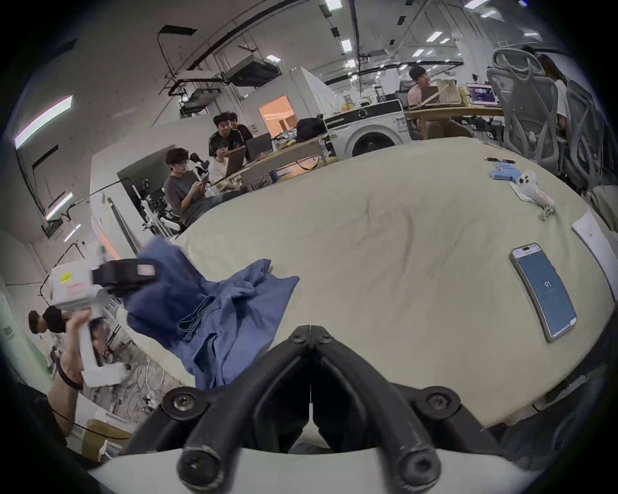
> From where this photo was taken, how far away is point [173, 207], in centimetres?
146.9
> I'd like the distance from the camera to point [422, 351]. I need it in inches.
5.8
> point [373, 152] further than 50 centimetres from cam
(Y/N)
Y
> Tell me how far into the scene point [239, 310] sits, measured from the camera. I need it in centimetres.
27.4
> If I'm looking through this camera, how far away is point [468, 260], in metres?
0.194
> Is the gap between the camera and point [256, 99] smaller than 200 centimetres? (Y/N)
N
